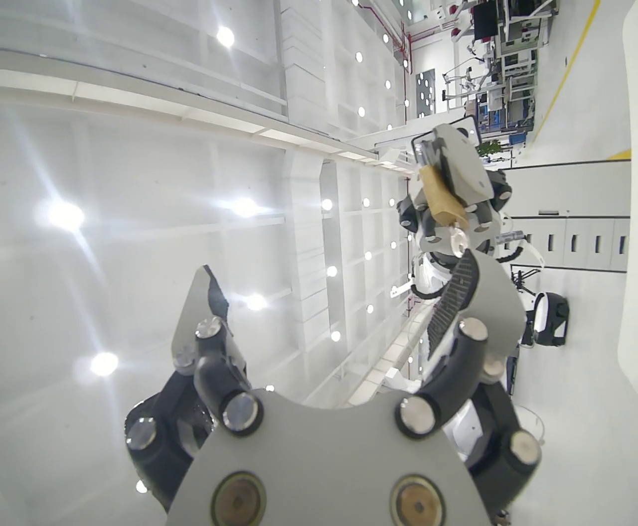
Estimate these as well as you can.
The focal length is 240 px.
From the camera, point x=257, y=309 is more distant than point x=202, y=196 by 2.4 feet.
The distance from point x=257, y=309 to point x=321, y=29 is 17.7 feet.
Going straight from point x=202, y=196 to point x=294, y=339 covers 10.1 feet.
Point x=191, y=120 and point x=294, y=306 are 11.0 feet apart.
